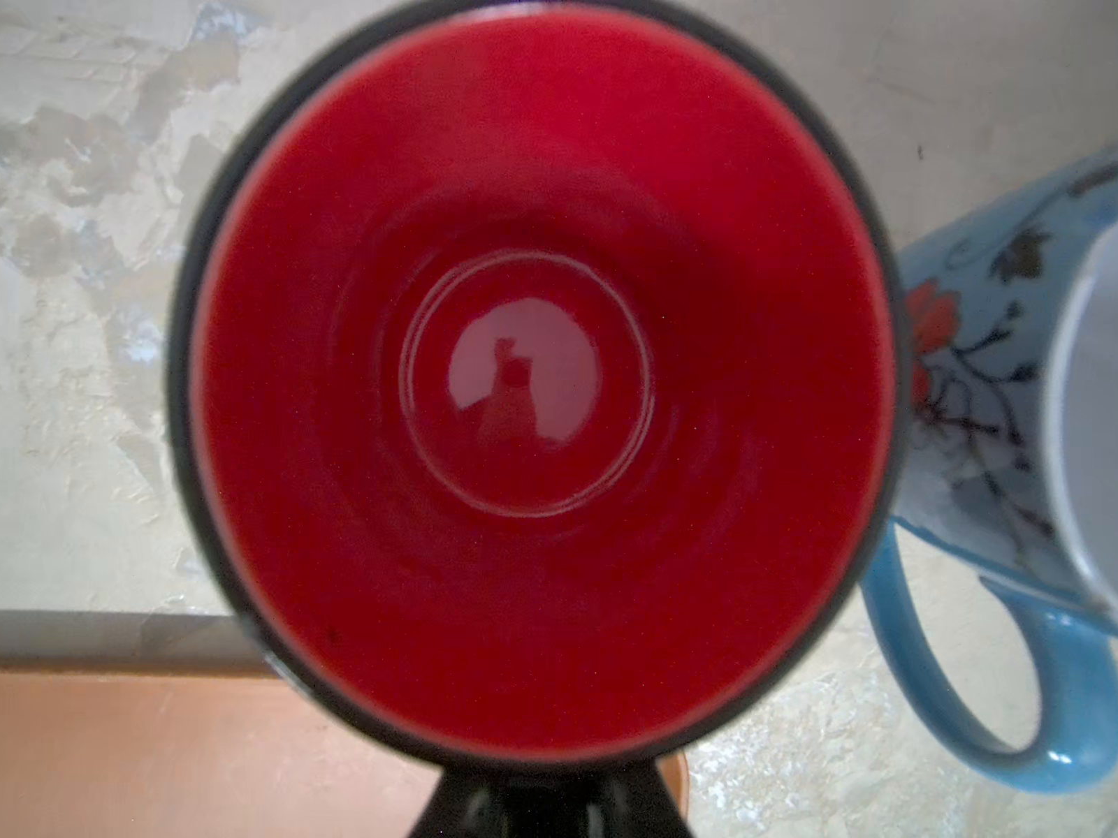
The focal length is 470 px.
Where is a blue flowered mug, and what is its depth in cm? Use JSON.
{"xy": [1065, 478], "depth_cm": 6.6}
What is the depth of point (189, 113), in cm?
15.3
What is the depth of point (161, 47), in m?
0.151
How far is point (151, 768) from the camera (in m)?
0.163
